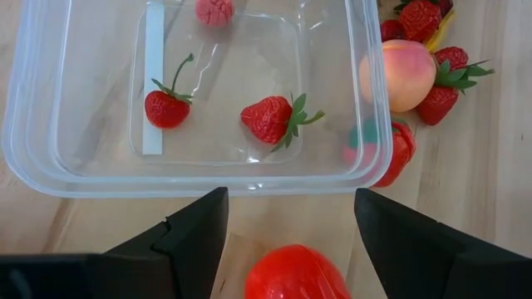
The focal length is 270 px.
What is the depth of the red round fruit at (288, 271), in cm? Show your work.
Actual size ≈ 5.0 cm
Endpoints: (249, 271), (338, 271)
Apparent size = 338 - 249 = 89 px
Depth = focal length · actual size / apparent size = 270 · 5.0 / 89 = 15.2 cm
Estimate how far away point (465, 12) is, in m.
0.265
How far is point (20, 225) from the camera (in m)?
0.154
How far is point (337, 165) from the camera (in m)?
0.203
